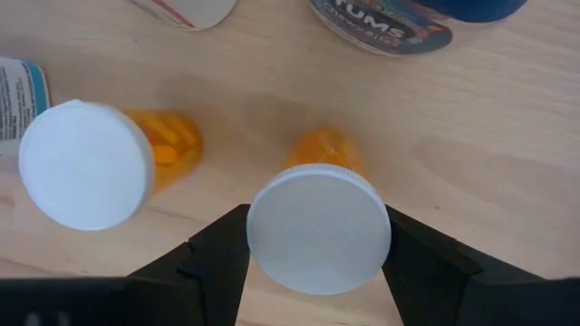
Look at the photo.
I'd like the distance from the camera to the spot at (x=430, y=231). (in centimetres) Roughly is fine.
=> The spot at (x=430, y=231) appears at a camera distance of 8 cm.
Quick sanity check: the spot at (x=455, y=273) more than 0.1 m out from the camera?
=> no
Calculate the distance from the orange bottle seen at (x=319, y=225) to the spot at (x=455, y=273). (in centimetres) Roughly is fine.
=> The real-world distance between the orange bottle seen at (x=319, y=225) and the spot at (x=455, y=273) is approximately 4 cm.
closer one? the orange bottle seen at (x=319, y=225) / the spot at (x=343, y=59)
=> Of the orange bottle seen at (x=319, y=225) and the spot at (x=343, y=59), nearest the camera position is the orange bottle seen at (x=319, y=225).
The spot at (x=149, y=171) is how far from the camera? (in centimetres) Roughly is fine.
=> In camera coordinates, the spot at (x=149, y=171) has a depth of 10 cm.
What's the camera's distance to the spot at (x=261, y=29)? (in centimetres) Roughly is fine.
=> The distance between the lens and the spot at (x=261, y=29) is 15 cm.
